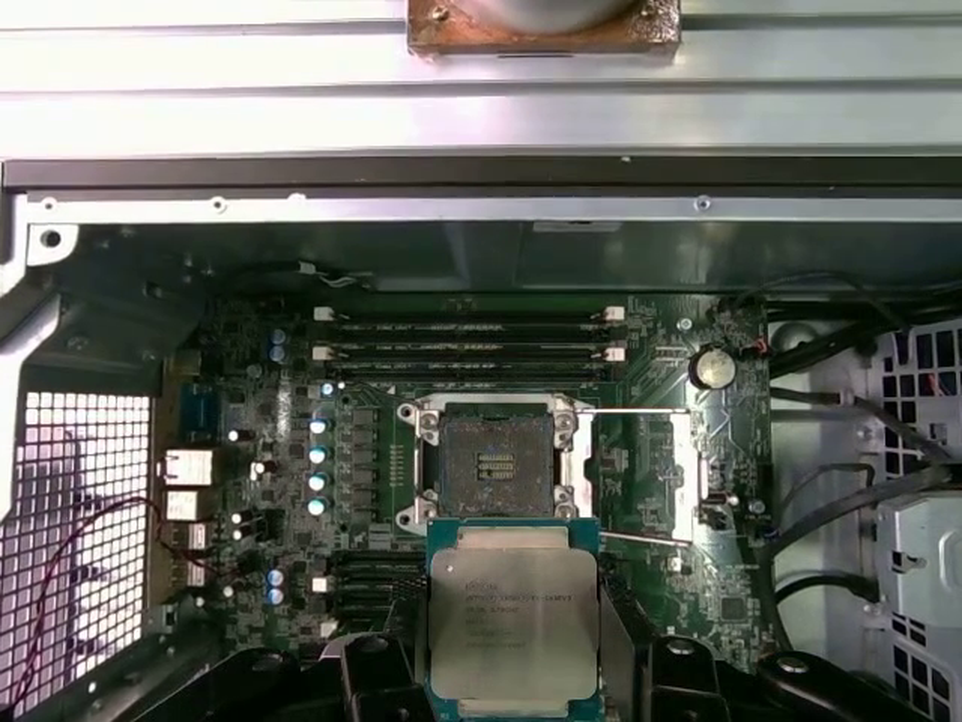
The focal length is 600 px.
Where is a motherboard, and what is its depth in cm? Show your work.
Position in the image: (376, 414)
Edge pixels: (226, 471), (771, 482)
Apparent span = sqrt((771 - 226)**2 + (482 - 471)**2) = 545 px
Real span ~ 28.4 cm
Depth = focal length * real span / apparent span = 600 * 28.4 / 545 = 31.3 cm
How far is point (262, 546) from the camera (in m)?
0.31
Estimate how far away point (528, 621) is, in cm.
15.2
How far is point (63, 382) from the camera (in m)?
0.22
